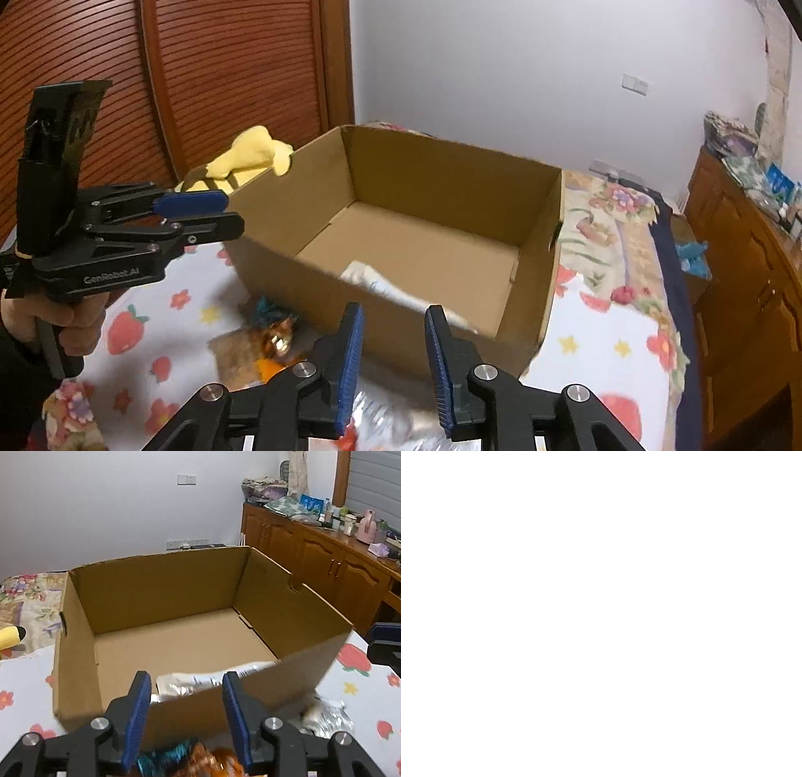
| camera proximity the spot at pixel [162, 664] vs the cluttered wooden cabinet located at [337, 554] | the spot at pixel [162, 664] |
| the open cardboard box located at [302, 669] camera range | 219 mm |
| the spot at pixel [186, 508] depth from viewpoint | 1954 mm |
| camera-to-spot at pixel [189, 690] distance | 288 mm |
| range to the silver packet located at [325, 714] | 259 mm |
| distance from camera to the spot at pixel [97, 619] | 350 mm |
| real distance the open cardboard box located at [302, 669] to the cluttered wooden cabinet located at [337, 554] | 1389 mm |
